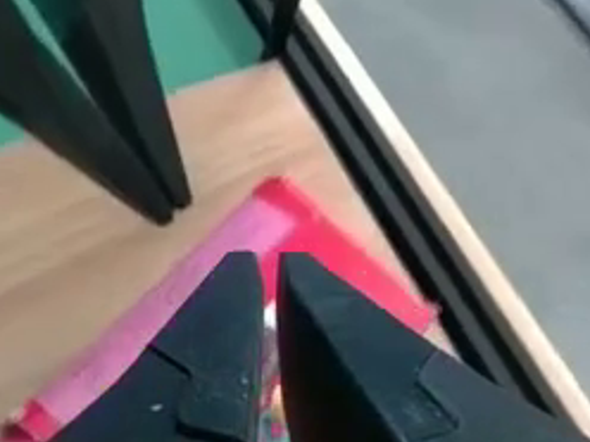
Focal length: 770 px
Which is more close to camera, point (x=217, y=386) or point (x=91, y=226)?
It's point (x=217, y=386).
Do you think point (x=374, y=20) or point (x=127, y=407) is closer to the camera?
Point (x=127, y=407), I think.
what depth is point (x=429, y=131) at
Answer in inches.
The camera is 55.6 inches from point (x=429, y=131).
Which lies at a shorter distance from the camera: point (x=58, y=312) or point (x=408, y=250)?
Point (x=58, y=312) is closer to the camera.
